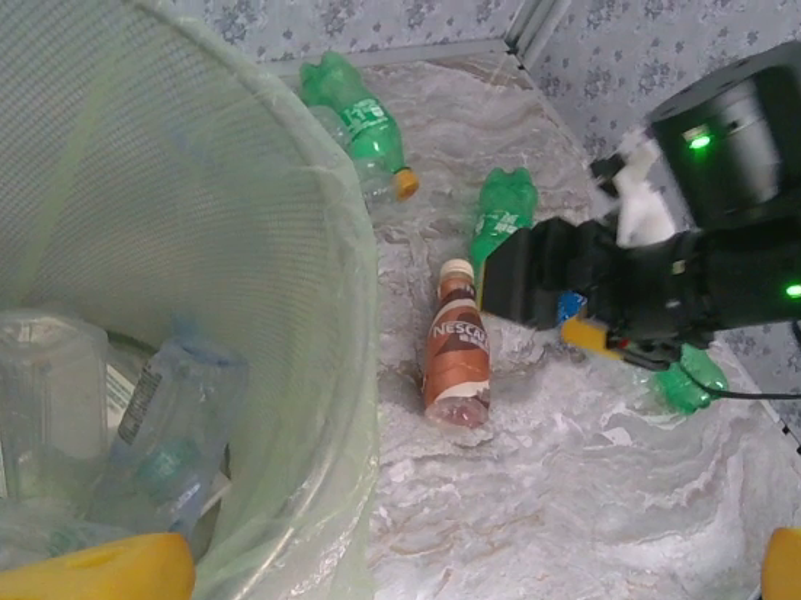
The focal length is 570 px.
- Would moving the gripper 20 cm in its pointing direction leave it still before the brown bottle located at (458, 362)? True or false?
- True.
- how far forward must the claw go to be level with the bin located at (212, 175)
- Approximately 0.182 m.
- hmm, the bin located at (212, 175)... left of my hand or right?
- Left.
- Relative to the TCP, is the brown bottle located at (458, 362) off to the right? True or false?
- False.
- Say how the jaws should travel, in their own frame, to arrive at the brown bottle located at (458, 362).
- Left 0.012 m / down 0.138 m / forward 0.346 m.
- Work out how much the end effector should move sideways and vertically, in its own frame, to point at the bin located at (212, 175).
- Left 0.112 m / up 0.034 m.
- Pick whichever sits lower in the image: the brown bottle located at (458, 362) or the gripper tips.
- The gripper tips.
